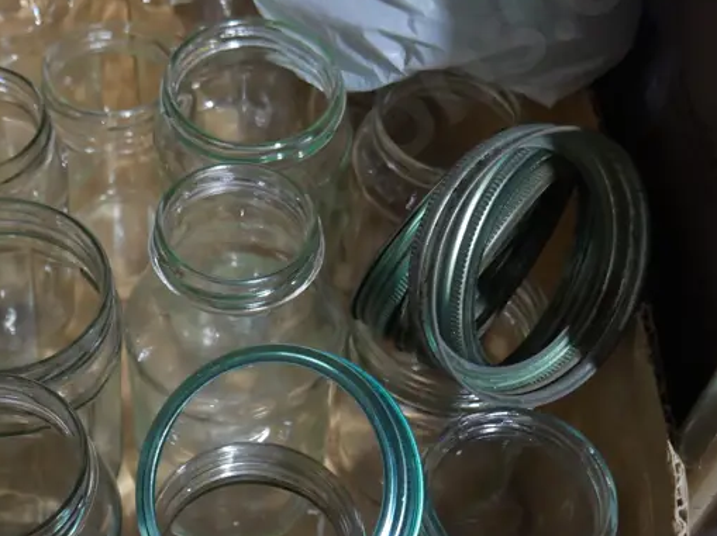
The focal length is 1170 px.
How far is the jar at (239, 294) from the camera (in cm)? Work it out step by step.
Edges: (228, 163), (228, 443)
Actual span ≈ 12.0 cm
Apparent span = 443 − 163 = 280 px
Depth = focal length × actual span ÷ apparent span = 1170 × 12.0 ÷ 280 = 50.1 cm
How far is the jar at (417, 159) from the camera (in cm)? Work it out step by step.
Edges: (515, 96), (337, 283)
Actual span ≈ 12.7 cm
Apparent span = √((515 − 337)² + (283 − 96)²) = 258 px
Depth = focal length × actual span ÷ apparent span = 1170 × 12.7 ÷ 258 = 57.6 cm
